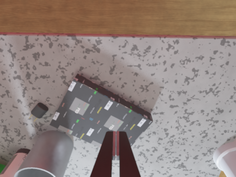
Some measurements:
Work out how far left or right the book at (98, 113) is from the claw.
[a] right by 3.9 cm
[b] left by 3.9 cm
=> [b] left by 3.9 cm
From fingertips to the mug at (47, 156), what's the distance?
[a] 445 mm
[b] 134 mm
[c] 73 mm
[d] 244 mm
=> [d] 244 mm
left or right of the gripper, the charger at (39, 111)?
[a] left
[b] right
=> [a] left
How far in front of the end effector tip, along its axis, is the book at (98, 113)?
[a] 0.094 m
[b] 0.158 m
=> [b] 0.158 m
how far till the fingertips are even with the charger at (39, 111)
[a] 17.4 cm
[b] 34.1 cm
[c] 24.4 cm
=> [a] 17.4 cm
